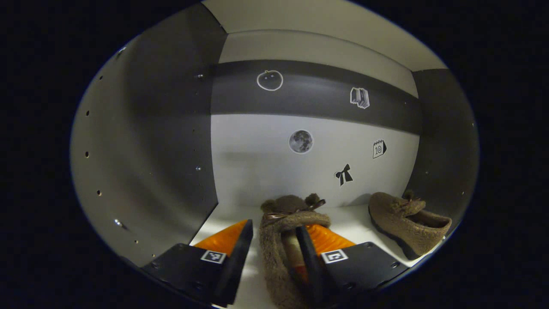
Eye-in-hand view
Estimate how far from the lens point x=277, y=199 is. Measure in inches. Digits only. 10.2
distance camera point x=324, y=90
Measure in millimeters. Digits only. 200
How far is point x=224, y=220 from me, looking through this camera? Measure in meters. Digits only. 0.225
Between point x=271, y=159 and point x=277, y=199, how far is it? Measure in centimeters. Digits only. 9.2
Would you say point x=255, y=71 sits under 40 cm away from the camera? yes
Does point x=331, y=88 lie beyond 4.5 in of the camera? yes
